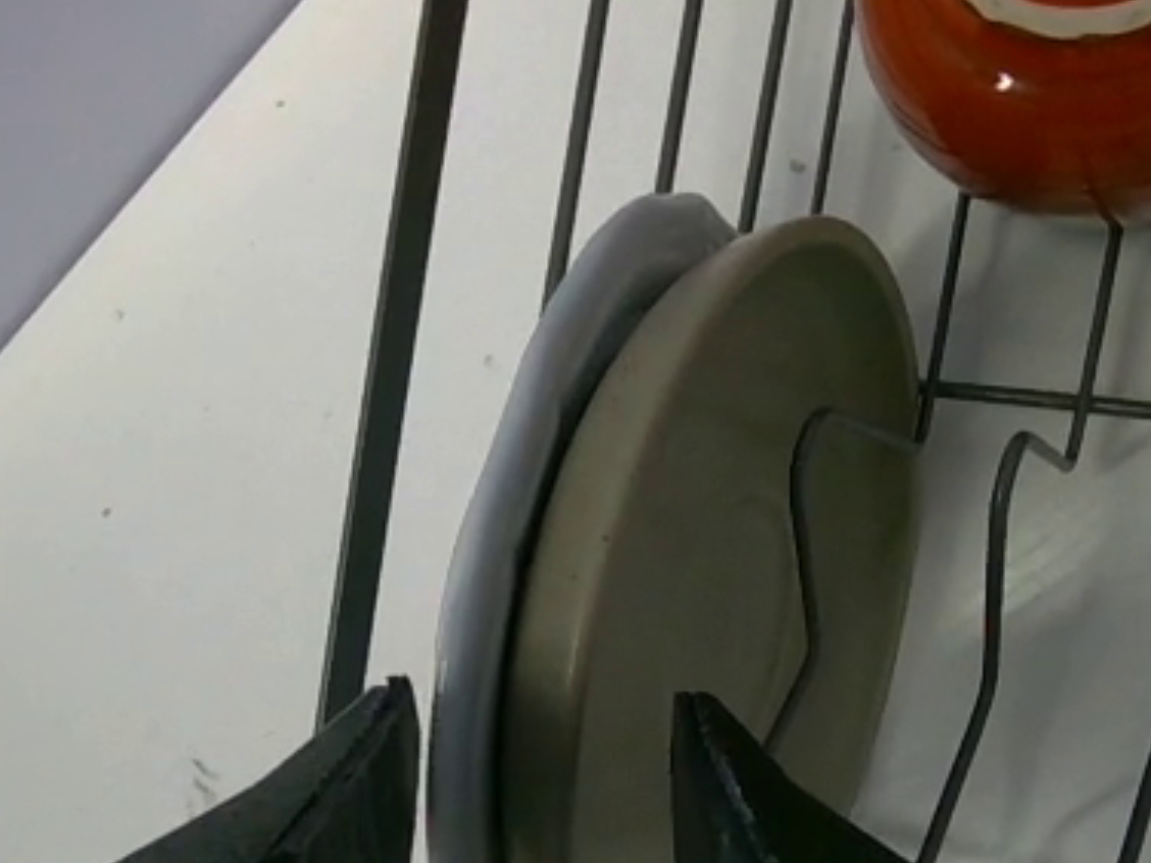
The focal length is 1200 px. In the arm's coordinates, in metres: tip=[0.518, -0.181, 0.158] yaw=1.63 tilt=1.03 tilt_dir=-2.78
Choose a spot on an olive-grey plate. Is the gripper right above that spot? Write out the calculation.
Olive-grey plate: pixel (714, 625)
Where the gripper would land: (542, 713)
Offset right in the picture ≈ 0.002 m
Offset up in the picture ≈ 0.013 m
Picture right, in the arm's axes = (cos(yaw), sin(yaw)) = (cos(1.63), sin(1.63)) = (-0.059, 0.998)
Picture up, in the arm's axes = (-sin(yaw), cos(yaw)) = (-0.998, -0.059)
Move = offset right × picture right + offset up × picture up = 0.002 × (-0.059, 0.998) + 0.013 × (-0.998, -0.059) = (-0.013, 0.001) m
New position = tip + move = (0.518, -0.181) + (-0.013, 0.001) = (0.505, -0.180) m
Length of the move = √((-0.013)² + 0.001²) = 0.013 m
Lined up (within 0.02 m)? 0.013 < 0.02, so yes
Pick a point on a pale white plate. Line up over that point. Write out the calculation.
Pale white plate: pixel (488, 717)
Where the gripper would land: (542, 713)
Offset right in the picture ≈ -0.004 m
Offset up in the picture ≈ 0.000 m
Picture right, in the arm's axes = (cos(yaw), sin(yaw)) = (cos(1.63), sin(1.63)) = (-0.059, 0.998)
Picture up, in the arm's axes = (-sin(yaw), cos(yaw)) = (-0.998, -0.059)
Move = offset right × picture right + offset up × picture up = -0.004 × (-0.059, 0.998) + 0.000 × (-0.998, -0.059) = (0.000, -0.004) m
New position = tip + move = (0.518, -0.181) + (0.000, -0.004) = (0.518, -0.185) m
Length of the move = √(0.000² + (-0.004)²) = 0.004 m
Lined up before the move (within 0.02 m)? 0.004 < 0.02, so yes
